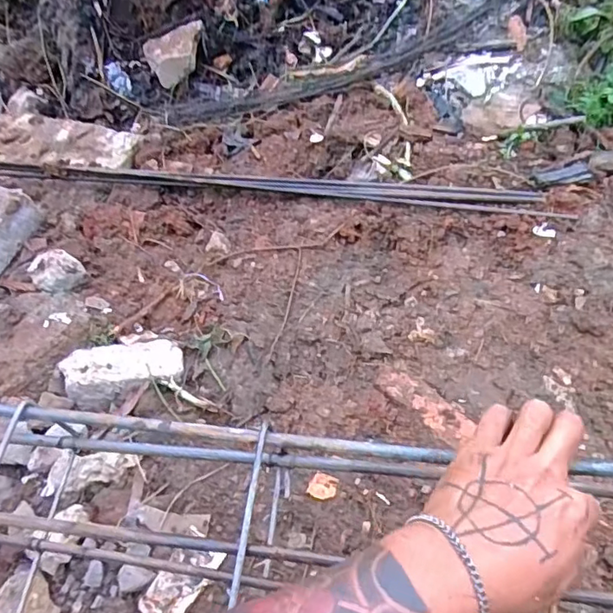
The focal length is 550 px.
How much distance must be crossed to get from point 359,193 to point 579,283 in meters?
0.355

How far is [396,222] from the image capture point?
0.859m

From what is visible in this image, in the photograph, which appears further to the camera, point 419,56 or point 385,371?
point 419,56

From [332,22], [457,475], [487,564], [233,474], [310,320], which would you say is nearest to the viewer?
[487,564]

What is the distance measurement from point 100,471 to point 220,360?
0.197 metres

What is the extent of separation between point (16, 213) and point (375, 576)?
2.980ft

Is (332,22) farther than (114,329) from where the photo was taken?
Yes

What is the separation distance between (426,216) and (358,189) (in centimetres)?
12.3

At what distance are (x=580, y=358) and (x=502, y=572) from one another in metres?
0.532

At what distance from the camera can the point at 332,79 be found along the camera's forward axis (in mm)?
1097

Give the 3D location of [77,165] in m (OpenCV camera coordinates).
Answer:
(-0.445, -0.273, 1.073)

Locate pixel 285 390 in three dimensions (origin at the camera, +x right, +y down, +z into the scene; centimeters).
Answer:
(-2.7, 10.8, 71.5)

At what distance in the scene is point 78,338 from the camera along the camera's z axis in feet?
2.631

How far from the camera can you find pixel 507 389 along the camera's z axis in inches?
26.59

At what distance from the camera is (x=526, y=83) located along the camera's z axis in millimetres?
990

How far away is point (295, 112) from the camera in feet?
3.538

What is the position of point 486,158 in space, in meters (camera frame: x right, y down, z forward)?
(0.298, -0.246, 0.916)

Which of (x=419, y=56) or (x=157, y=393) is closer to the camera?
(x=157, y=393)

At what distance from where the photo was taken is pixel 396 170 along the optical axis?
35.97 inches

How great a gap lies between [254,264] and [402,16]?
0.672m

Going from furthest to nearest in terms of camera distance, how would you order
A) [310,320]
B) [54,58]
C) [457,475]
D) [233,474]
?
[54,58]
[310,320]
[233,474]
[457,475]

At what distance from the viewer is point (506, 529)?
0.277m

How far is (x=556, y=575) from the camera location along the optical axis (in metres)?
0.281
